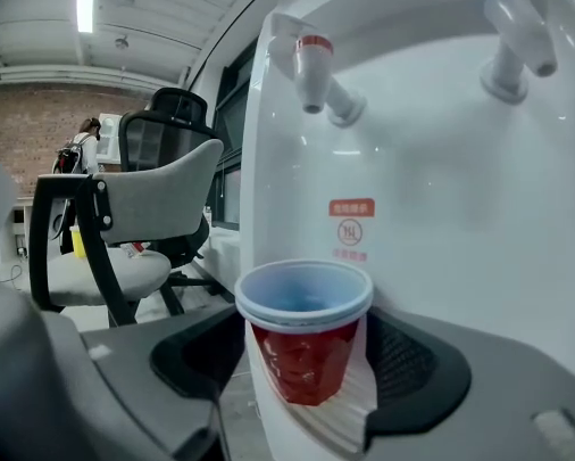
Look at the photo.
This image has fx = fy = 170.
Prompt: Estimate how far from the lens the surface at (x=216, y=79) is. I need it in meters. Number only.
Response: 1.778

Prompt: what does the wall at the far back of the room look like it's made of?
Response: brick

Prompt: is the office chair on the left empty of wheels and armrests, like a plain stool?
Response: no, it has armrests.

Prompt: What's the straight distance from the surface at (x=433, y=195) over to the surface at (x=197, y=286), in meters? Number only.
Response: 1.442

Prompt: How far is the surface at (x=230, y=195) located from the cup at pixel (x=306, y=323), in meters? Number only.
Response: 1.979

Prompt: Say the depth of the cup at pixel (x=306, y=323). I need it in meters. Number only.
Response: 0.061

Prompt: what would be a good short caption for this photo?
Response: gripper at a water dispenser

